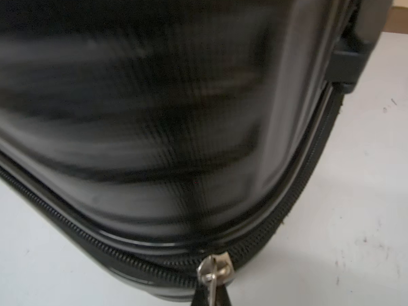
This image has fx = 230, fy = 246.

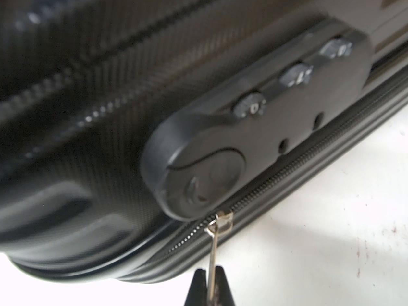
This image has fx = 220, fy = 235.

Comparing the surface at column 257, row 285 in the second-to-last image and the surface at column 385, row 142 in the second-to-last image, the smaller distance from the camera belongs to the surface at column 257, row 285 in the second-to-last image.
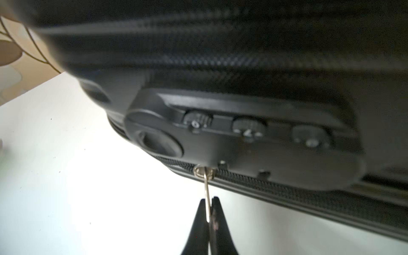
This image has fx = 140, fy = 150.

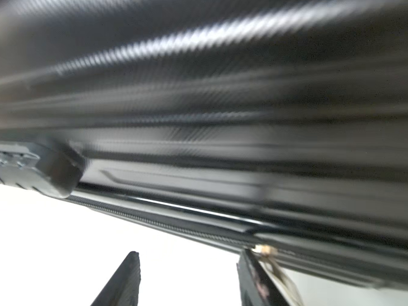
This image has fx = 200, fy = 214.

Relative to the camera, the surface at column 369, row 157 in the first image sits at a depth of 25.7 cm.
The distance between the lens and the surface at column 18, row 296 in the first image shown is 17.1 cm.
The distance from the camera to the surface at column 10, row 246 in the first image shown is 19.6 cm.
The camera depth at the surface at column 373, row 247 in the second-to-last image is 13.5 cm.
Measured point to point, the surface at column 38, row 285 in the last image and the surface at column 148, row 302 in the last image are 14.4 cm apart.
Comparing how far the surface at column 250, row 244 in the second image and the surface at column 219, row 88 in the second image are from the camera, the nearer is the surface at column 219, row 88 in the second image.
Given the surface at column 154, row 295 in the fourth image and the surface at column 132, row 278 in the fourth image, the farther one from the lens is the surface at column 154, row 295 in the fourth image.
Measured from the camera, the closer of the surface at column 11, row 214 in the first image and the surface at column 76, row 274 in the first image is the surface at column 76, row 274 in the first image.
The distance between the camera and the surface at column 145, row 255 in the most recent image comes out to 21.2 cm.
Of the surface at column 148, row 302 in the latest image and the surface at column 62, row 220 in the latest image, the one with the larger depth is the surface at column 62, row 220 in the latest image.
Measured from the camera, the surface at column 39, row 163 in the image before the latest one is 24.8 cm away.
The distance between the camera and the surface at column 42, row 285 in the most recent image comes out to 21.7 cm.
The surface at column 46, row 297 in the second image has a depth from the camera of 19.4 cm.
